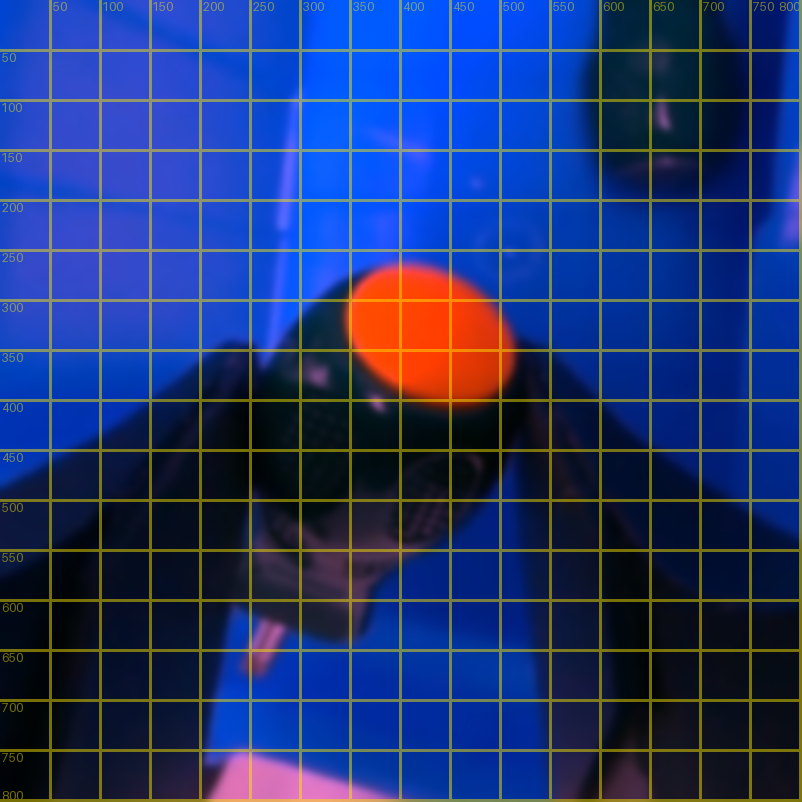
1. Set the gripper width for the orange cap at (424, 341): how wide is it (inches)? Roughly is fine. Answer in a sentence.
The width across the orange cap at (424, 341) works out to 1 inch.
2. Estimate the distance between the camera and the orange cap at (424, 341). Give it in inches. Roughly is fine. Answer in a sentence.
In this image, the depth of the orange cap at (424, 341) is roughly 5 inches.
